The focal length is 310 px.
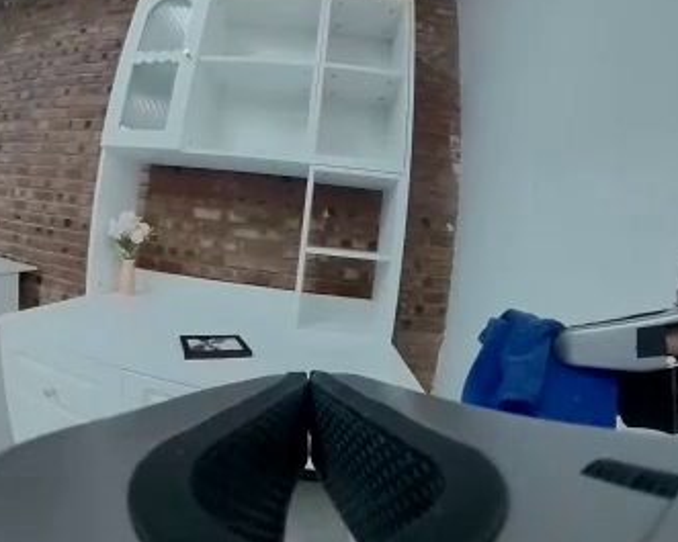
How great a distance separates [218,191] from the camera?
1.142 meters

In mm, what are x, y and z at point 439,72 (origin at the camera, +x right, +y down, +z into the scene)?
(457, -843, 1155)

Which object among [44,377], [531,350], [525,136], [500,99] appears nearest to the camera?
[531,350]

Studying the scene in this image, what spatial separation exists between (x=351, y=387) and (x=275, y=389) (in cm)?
2.5

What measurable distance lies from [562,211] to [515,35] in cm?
62.6

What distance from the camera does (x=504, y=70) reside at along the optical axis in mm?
873

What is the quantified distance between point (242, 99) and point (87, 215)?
87.9 cm

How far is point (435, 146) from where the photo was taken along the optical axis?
119.5cm

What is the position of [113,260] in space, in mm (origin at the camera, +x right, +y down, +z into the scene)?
(-811, -13, 961)

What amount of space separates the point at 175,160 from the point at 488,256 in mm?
1142

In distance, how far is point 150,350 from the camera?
61.6 centimetres

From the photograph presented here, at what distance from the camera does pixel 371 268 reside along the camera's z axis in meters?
1.232

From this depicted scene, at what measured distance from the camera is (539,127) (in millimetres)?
754

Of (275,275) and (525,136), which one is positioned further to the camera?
(275,275)

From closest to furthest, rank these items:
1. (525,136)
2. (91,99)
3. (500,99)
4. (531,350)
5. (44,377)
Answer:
(531,350) < (44,377) < (525,136) < (500,99) < (91,99)

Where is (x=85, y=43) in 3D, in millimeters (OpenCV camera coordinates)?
(-1259, -1096, 982)

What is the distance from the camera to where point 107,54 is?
1.008m

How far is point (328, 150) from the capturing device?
1.086 metres

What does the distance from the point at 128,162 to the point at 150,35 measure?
46.9 centimetres

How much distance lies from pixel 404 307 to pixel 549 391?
1.075 metres

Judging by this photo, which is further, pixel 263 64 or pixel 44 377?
pixel 263 64

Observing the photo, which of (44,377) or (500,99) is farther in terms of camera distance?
(500,99)

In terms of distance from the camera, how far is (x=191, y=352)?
0.645 m
